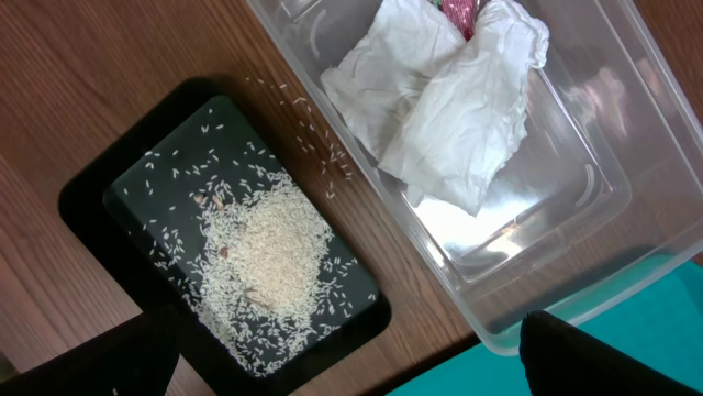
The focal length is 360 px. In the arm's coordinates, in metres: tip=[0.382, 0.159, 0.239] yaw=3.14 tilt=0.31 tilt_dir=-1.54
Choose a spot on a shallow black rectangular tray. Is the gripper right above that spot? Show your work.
Shallow black rectangular tray: pixel (103, 215)
Going straight down, the gripper lands at: (354, 197)
Error right in the picture ≈ -0.243 m
Error up in the picture ≈ -0.019 m
Picture right, in the arm's axes = (cos(yaw), sin(yaw)) = (cos(3.14), sin(3.14)) = (-1.000, 0.002)
Picture up, in the arm's axes = (-sin(yaw), cos(yaw)) = (-0.002, -1.000)
Move = error right · picture right + error up · picture up = -0.243 · (-1.000, 0.002) + (-0.019) · (-0.002, -1.000) = (0.243, 0.019) m
New position = tip + move = (0.382, 0.159) + (0.243, 0.019) = (0.625, 0.178) m
Distance to move = √(0.243² + 0.019²) = 0.244 m
Lined up (within 0.02 m)? 0.244 ≥ 0.02, so no
